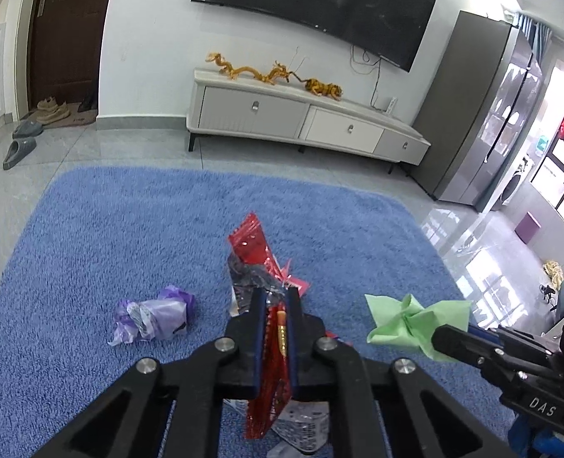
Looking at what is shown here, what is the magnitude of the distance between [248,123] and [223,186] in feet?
3.545

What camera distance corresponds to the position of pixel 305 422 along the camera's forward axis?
0.129 m

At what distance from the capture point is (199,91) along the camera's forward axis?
105.2 cm

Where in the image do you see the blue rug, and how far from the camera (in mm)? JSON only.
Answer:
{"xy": [113, 218], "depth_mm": 237}

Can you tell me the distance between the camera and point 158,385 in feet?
0.201

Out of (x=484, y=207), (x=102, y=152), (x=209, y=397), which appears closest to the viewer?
(x=209, y=397)

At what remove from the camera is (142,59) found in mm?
1019

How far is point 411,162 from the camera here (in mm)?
1881

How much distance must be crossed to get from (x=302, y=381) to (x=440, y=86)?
2.383m

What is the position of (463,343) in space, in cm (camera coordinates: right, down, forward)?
(11.2, 7.0, 11.5)

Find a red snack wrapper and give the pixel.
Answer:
(252, 247)

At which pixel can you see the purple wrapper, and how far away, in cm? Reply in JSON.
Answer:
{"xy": [155, 315], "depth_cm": 15.6}

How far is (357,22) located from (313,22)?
0.310 meters

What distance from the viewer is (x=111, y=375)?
13.3 cm

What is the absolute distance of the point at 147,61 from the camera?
1041 mm

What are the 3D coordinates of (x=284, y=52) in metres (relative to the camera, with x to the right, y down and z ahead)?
(0.024, -1.055, 1.257)

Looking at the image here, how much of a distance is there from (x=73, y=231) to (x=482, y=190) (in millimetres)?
2906

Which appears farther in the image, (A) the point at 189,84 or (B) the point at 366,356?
(A) the point at 189,84

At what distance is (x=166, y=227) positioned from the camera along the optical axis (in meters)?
0.252

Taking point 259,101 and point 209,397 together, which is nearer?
point 209,397
